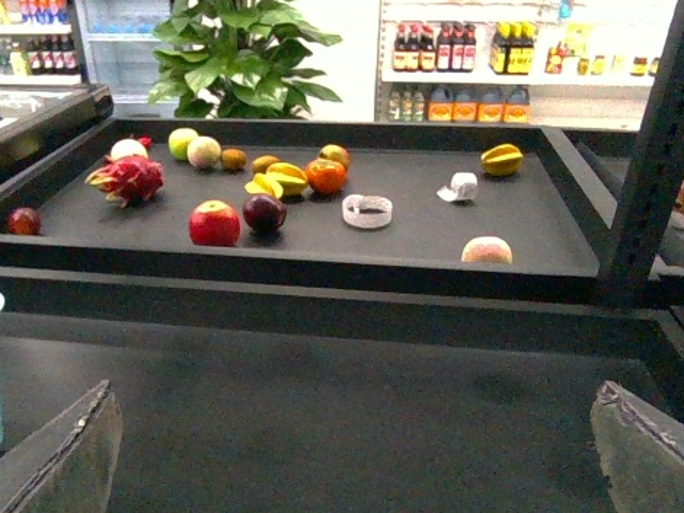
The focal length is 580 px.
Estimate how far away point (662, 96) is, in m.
0.64
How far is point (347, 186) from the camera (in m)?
1.29
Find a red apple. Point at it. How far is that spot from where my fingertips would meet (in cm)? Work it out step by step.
Where the fingertips would meet: at (342, 395), depth ≈ 10.0 cm
Red apple: at (213, 221), depth ≈ 105.0 cm
Ahead = object depth − fingertip depth = 105.0 − 10.0 = 95.0 cm
Right of the fingertips ≈ -15.9 cm
Down from the fingertips ≈ -10.2 cm
Straight-line distance = √(ahead² + right² + down²) = √(95.0² + (-15.9)² + (-10.2)²) = 96.9 cm
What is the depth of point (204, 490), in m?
0.60
